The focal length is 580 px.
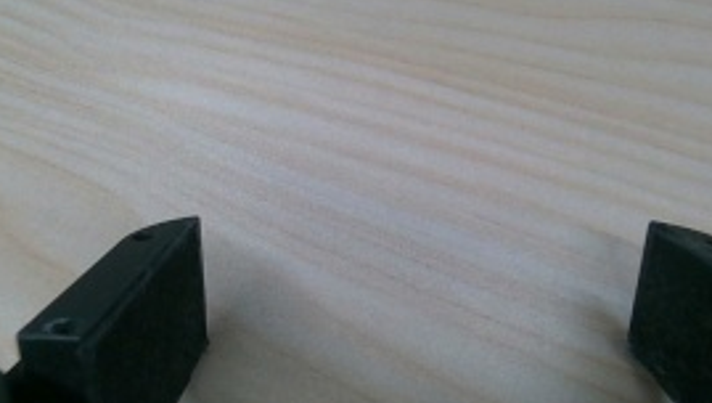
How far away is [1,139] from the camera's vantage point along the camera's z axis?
0.411 feet

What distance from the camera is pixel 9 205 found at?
117mm

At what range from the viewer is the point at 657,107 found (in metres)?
0.13

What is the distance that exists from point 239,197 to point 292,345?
0.03 m

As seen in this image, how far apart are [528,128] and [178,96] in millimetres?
78

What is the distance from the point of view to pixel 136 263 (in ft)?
0.24

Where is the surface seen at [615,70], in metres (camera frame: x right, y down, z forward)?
(0.061, -0.031, 0.134)

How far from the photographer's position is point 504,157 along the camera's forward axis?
122 mm

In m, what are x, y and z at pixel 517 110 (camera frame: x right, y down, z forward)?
(0.036, -0.020, 0.129)

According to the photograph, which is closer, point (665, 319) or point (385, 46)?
point (665, 319)

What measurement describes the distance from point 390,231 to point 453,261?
0.044ft

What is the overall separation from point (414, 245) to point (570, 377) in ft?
0.12

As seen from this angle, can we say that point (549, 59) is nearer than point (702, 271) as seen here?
No

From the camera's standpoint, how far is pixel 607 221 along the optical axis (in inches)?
4.49

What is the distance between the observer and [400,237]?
11.3cm

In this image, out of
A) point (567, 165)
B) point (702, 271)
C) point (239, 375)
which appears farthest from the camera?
point (567, 165)

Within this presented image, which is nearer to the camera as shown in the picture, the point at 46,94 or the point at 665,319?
the point at 665,319

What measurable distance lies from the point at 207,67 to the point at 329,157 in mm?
39

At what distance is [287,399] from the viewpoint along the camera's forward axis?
9.7 cm

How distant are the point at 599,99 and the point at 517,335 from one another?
6.0cm

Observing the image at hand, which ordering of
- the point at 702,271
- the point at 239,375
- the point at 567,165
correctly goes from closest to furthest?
1. the point at 702,271
2. the point at 239,375
3. the point at 567,165

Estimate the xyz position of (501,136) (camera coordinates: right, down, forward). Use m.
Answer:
(0.032, -0.014, 0.125)

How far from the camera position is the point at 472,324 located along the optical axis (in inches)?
4.09
